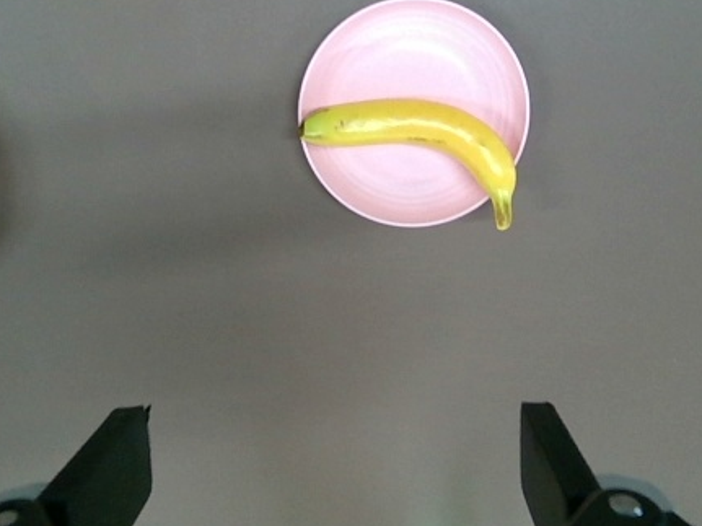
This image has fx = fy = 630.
[request] Operator question: how far should I jog the arm left/right and up/down to center on the pink plate @ (408, 46)?
[A] right: 4 centimetres, down: 14 centimetres
[B] right: 4 centimetres, up: 14 centimetres
[C] left: 4 centimetres, down: 14 centimetres
[D] left: 4 centimetres, up: 14 centimetres
[reply] [B]
[request] What would it take, sideways and vertically, for the arm to point at the banana @ (422, 122)?
[A] right: 5 centimetres, up: 7 centimetres
[B] left: 5 centimetres, up: 7 centimetres
[C] right: 5 centimetres, down: 7 centimetres
[D] left: 5 centimetres, down: 7 centimetres
[reply] [A]
[request] Please tell me the depth of the pink plate @ (408, 46) as seen from the camera.
[A] 34 centimetres
[B] 54 centimetres
[C] 86 centimetres
[reply] [B]
[request] In gripper-forward terms, how far away is the banana @ (422, 122) from the tips?
[A] 37 centimetres
[B] 18 centimetres
[C] 26 centimetres
[reply] [A]
